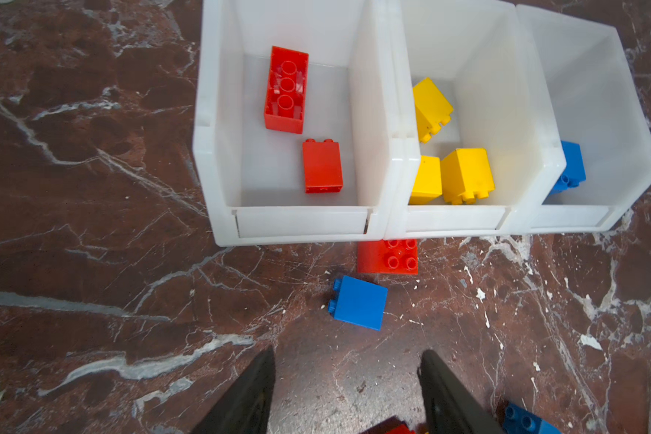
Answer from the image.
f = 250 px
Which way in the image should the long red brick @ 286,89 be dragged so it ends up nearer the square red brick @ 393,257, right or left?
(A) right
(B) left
(A)
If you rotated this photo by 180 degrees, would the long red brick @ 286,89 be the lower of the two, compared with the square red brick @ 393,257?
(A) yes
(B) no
(A)
